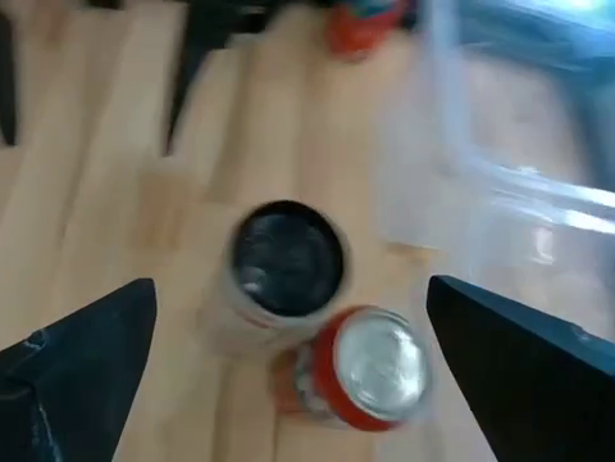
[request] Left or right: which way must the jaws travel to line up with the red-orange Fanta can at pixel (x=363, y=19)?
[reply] Right.
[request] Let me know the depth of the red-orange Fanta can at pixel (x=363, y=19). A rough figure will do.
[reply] Around 41 cm.
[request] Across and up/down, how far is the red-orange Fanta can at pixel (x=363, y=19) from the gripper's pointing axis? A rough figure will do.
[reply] 9 cm right, then 11 cm up.
